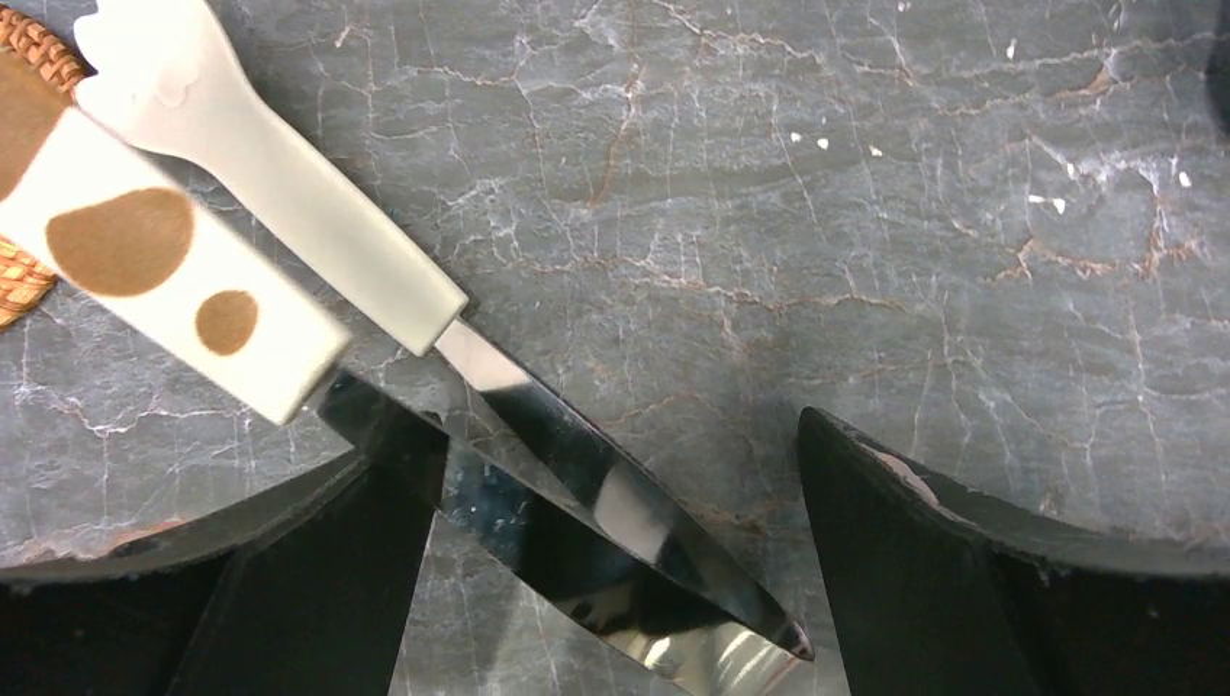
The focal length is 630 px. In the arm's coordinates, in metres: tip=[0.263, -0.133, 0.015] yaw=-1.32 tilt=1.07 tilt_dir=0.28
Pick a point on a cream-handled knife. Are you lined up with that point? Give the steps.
Cream-handled knife: at (609, 508)
Where the gripper would land if lowered vertically: (618, 430)
Offset right in the picture ≈ -0.002 m
Offset up in the picture ≈ -0.018 m
Picture right, in the arm's axes = (cos(yaw), sin(yaw)) = (cos(-1.32), sin(-1.32)) = (0.248, -0.969)
Picture up, in the arm's axes = (-sin(yaw), cos(yaw)) = (0.969, 0.248)
Move = offset right × picture right + offset up × picture up = -0.002 × (0.248, -0.969) + (-0.018) × (0.969, 0.248) = (-0.018, -0.003) m
New position = tip + move = (0.263, -0.133) + (-0.018, -0.003) = (0.245, -0.136) m
Distance to move = √((-0.018)² + (-0.003)²) = 0.018 m
Lined up (within 0.02 m)? 0.018 < 0.02, so yes
